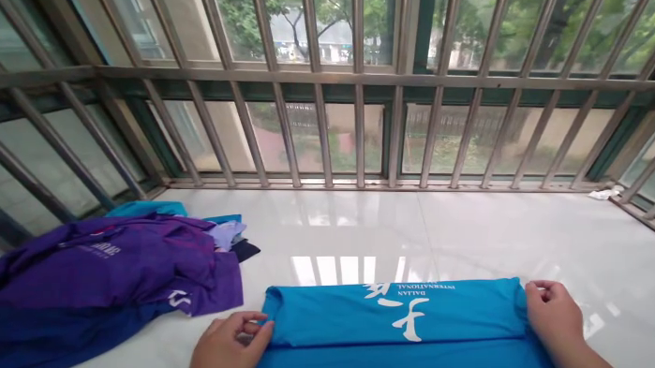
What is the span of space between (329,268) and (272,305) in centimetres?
78.5

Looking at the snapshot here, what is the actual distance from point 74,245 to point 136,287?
0.145 meters

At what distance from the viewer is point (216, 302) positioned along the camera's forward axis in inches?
22.90

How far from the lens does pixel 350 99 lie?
2.617ft

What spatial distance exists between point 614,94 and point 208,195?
1252mm

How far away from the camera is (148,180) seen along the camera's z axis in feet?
3.347

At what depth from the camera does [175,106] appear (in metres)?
2.343

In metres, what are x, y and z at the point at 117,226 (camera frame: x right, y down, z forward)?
(-0.387, 0.108, 0.643)

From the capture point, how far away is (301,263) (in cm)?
128.3

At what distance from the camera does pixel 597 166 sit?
0.844m

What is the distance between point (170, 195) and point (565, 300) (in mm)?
1105

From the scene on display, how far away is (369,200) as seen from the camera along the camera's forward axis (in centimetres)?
98.3

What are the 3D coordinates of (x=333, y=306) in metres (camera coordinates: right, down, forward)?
(0.014, 0.292, 0.523)

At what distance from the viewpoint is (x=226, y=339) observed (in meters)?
0.430

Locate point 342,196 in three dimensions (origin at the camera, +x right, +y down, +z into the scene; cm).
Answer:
(5.7, 5.4, 97.3)

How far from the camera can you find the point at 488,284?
0.522 metres
